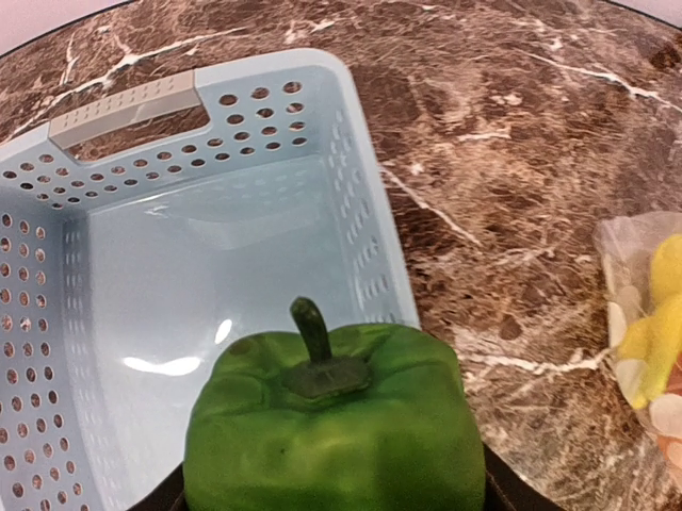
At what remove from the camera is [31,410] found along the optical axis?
14.2 cm

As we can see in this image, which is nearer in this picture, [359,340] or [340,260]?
[359,340]

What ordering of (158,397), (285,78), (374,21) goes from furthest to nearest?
(374,21) > (158,397) > (285,78)

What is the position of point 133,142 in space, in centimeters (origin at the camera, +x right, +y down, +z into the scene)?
(-13.9, -8.0, 22.2)

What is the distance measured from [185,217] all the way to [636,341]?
0.286 m

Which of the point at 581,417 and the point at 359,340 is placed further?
the point at 581,417

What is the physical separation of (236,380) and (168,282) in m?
0.147

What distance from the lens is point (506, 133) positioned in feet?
0.764

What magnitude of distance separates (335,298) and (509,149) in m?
0.161

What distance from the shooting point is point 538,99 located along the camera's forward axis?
0.242 metres

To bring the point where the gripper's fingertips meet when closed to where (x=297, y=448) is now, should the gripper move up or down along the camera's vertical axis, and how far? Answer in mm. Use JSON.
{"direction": "up", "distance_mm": 21}

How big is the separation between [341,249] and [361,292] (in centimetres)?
3.7

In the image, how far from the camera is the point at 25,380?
14.5 centimetres

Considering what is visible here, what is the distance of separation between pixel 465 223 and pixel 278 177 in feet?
0.388

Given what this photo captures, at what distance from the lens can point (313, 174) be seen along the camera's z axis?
218 millimetres

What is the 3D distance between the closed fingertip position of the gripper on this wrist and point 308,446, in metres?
0.042

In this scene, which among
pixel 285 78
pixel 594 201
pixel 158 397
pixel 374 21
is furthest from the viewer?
pixel 374 21

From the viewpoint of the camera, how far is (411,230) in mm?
216

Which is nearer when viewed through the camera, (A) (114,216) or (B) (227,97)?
(B) (227,97)

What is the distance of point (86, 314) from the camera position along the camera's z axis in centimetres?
19.4

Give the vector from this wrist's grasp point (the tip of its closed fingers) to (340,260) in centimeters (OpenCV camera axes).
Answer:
(0.2, -5.2, 11.6)

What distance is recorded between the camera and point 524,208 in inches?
8.73

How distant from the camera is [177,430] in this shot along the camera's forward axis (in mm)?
184

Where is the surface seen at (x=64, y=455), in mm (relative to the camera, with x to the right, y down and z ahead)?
(-159, 118, 154)

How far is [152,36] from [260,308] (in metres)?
0.244

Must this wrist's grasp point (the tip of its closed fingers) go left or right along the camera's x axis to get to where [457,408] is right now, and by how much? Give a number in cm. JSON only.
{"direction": "right", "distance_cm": 2.2}

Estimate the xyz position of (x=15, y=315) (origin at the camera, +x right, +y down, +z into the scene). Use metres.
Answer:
(-0.178, 0.033, 0.150)
